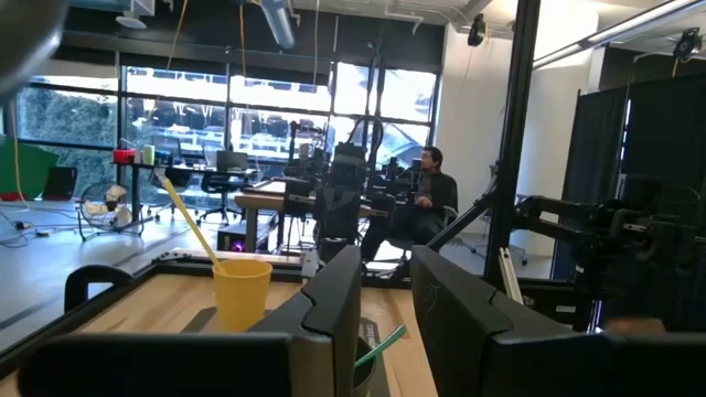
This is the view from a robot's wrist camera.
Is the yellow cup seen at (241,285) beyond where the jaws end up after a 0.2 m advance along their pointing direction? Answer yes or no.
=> Yes.
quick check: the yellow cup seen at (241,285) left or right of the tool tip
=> Left.
